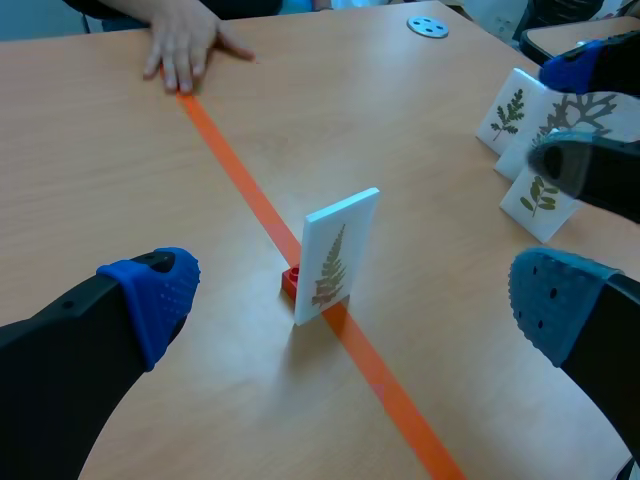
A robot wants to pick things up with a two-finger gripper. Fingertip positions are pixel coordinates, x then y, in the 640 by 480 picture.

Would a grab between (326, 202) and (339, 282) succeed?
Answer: Yes

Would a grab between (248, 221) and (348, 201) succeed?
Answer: No

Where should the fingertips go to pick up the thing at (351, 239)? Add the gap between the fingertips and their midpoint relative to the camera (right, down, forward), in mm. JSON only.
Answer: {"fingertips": [[284, 251], [381, 223]], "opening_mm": 72, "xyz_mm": [8, -7, 256]}

